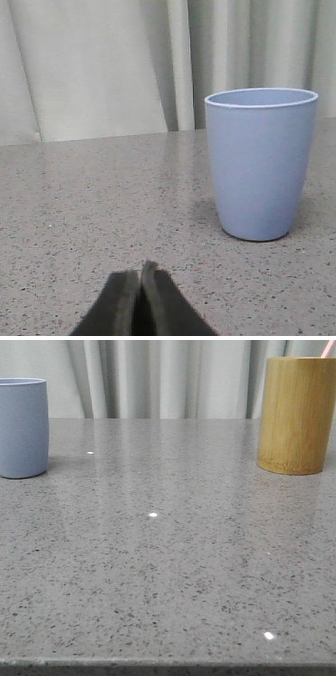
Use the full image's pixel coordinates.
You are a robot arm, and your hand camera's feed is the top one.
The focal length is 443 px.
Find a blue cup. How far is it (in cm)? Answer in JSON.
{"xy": [261, 163], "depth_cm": 30.3}
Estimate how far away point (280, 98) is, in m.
0.35
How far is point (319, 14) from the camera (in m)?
0.69
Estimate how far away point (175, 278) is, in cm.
29.7
